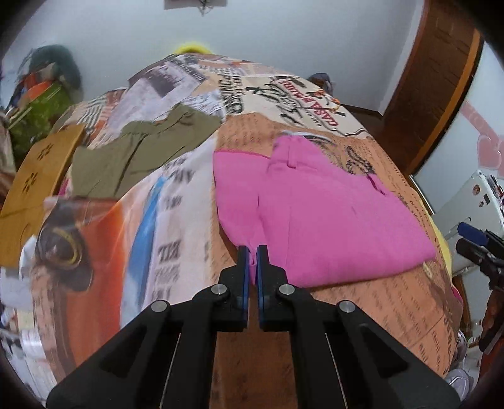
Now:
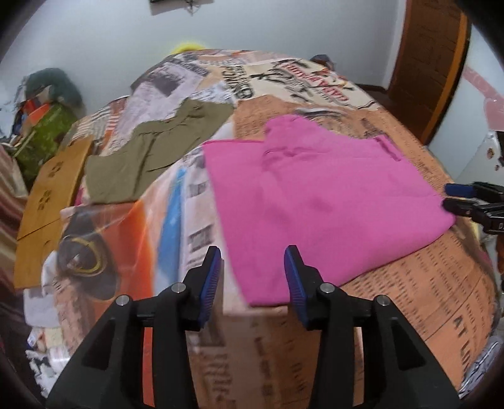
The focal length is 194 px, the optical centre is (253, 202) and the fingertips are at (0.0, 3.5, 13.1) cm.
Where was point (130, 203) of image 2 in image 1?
[111, 202]
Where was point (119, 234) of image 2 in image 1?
[97, 231]
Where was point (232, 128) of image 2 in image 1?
[215, 144]
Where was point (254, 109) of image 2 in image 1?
[240, 127]
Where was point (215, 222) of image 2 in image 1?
[184, 237]
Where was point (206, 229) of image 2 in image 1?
[175, 242]
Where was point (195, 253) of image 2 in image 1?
[163, 263]
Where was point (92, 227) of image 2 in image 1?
[72, 221]
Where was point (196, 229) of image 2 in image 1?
[166, 241]
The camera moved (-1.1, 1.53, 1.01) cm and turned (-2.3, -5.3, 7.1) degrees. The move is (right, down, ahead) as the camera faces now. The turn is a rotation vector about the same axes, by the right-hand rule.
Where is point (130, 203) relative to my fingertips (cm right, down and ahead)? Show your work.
Same point in image 1: (111, 202)
Lens distortion: too large to triangulate
Depth by eye ≈ 26.2 cm
Right of the camera ≈ -19.4 cm
Down from the camera ≈ 0.2 cm
From the fingertips = (right, down, depth) − fingertips = (-19.4, 0.2, 26.2) − (0.0, 3.5, 13.1) = (-19.4, -3.3, 13.1) cm
Between the fingers? no
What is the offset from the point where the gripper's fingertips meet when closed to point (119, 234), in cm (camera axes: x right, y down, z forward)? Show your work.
Same point in image 1: (97, 231)
Lens distortion: too large to triangulate
Depth by eye ≈ 20.9 cm
Right of the camera ≈ -17.6 cm
Down from the camera ≈ 4.2 cm
From the fingertips = (right, down, depth) − fingertips = (-17.6, 4.2, 20.9) − (0.0, 3.5, 13.1) = (-17.6, 0.7, 7.8) cm
Between the fingers? no
